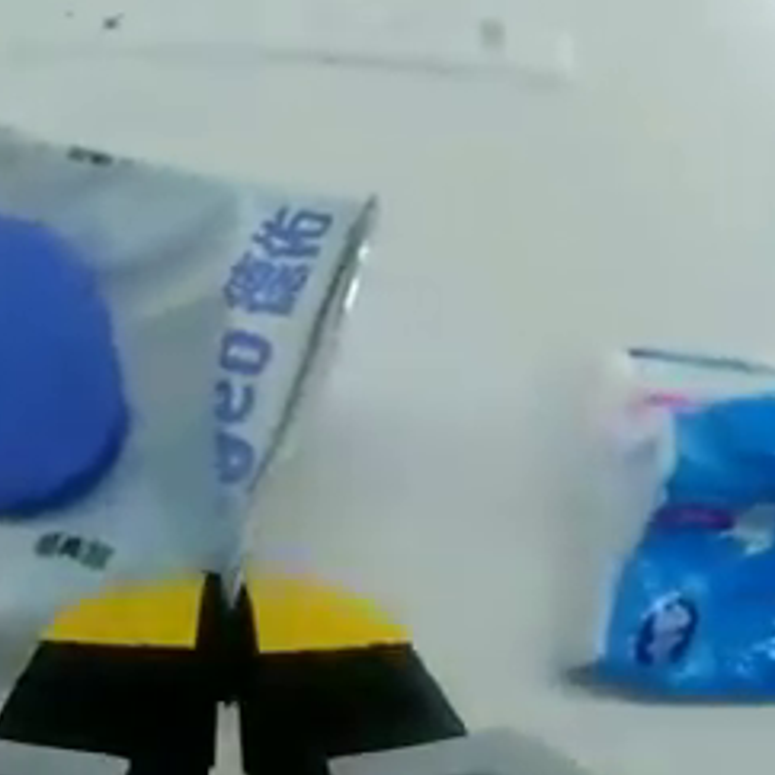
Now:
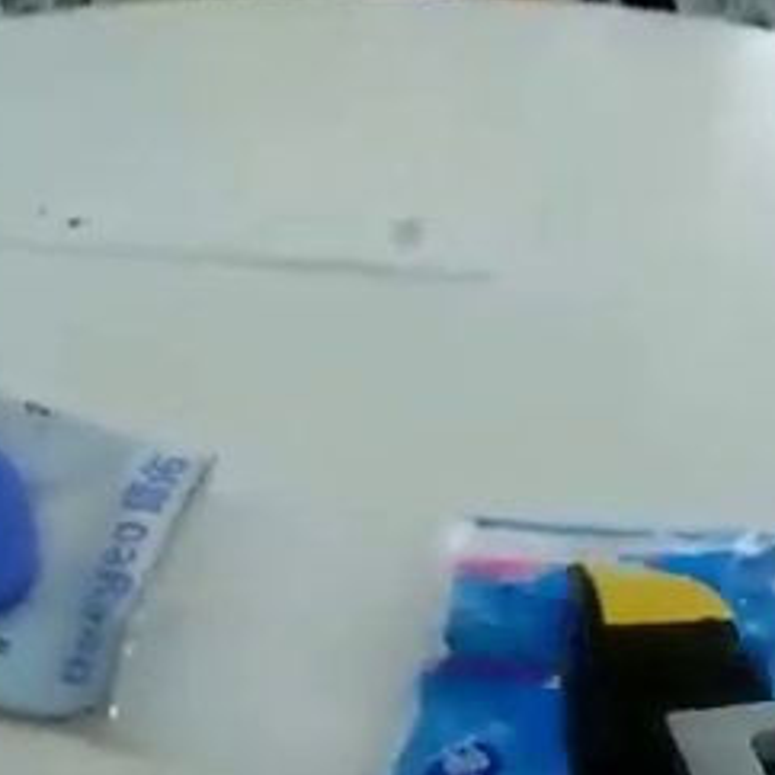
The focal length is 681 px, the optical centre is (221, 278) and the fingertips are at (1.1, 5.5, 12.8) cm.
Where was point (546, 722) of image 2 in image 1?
[734, 571]
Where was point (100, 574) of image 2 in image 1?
[211, 437]
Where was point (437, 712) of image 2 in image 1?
[639, 566]
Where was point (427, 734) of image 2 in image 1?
[632, 592]
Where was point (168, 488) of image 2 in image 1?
[302, 266]
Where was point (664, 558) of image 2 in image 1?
out of view
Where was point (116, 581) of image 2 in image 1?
[231, 450]
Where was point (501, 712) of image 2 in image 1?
[696, 564]
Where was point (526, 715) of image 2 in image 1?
[718, 567]
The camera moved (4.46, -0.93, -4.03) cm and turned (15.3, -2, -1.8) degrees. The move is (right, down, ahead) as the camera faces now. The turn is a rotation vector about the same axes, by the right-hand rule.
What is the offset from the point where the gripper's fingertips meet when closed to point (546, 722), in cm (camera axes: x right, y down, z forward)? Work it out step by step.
In image 1: (734, 571)
Lens distortion: too large to triangulate
Estimated depth ≈ 13.5 cm
Right of the camera ≈ 8.5 cm
Down from the camera ≈ 11.6 cm
Offset = (right, down, depth) - fingertips = (8.5, 11.6, 13.5) - (1.1, 5.5, 12.8) = (7.4, 6.1, 0.7) cm
Would the fingertips close on that exact spot? no
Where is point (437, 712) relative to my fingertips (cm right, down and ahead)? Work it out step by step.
In image 1: (639, 566)
Lens distortion: too large to triangulate
Estimated depth ≈ 14.3 cm
Right of the camera ≈ 5.5 cm
Down from the camera ≈ 11.2 cm
Offset = (right, down, depth) - fingertips = (5.5, 11.2, 14.3) - (1.1, 5.5, 12.8) = (4.4, 5.7, 1.5) cm
Would the fingertips close on that exact spot? no
